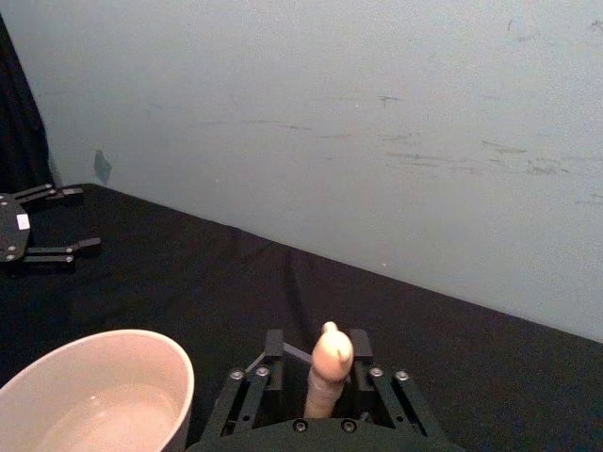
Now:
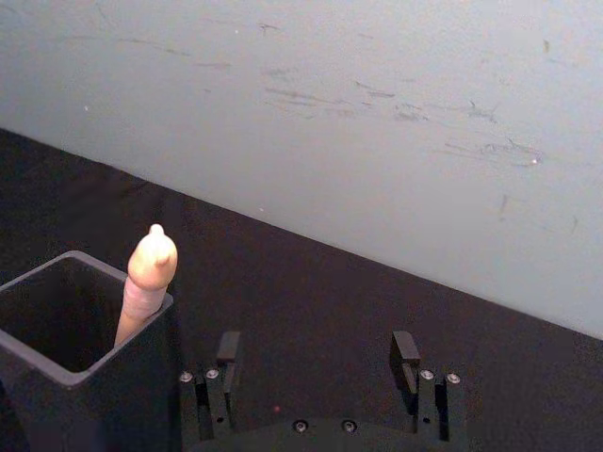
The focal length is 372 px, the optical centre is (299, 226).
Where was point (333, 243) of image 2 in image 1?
[462, 296]
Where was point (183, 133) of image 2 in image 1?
[305, 197]
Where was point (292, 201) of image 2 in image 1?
[416, 255]
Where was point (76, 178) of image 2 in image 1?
[213, 242]
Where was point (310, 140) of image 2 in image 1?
[434, 198]
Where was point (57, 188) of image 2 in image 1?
[200, 254]
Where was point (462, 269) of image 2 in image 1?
out of view
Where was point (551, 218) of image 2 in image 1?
out of view
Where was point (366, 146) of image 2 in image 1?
[497, 201]
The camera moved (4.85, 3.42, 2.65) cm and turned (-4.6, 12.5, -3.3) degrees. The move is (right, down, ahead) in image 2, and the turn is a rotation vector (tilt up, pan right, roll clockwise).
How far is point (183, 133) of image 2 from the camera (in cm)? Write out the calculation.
Match in image 1: (305, 197)
Lens distortion: small
Without the rotation = (305, 197) rotated by (4.6, -12.5, 3.3) degrees = (225, 164)
Disparity in x = 225 − 183 = 42 px
Pixels from centre = 225 − 299 = -74 px
Depth = (focal length × move right − pixels from centre × move ahead) / disparity = (372 × 4.85 − (-74) × 2.65) / 42 = (1804.2 − (-196.1)) / 42 = 2000.3 / 42 = 47.6 cm
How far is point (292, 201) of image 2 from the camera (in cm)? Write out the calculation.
Match in image 1: (416, 255)
Lens distortion: small
Without the rotation = (416, 255) rotated by (4.6, -12.5, 3.3) degrees = (330, 228)
Disparity in x = 330 − 292 = 38 px
Pixels from centre = 330 − 299 = 31 px
Depth = (focal length × move right − pixels from centre × move ahead) / disparity = (372 × 4.85 − 31 × 2.65) / 38 = (1804.2 − 82.15) / 38 = 1722.05 / 38 = 45.3 cm
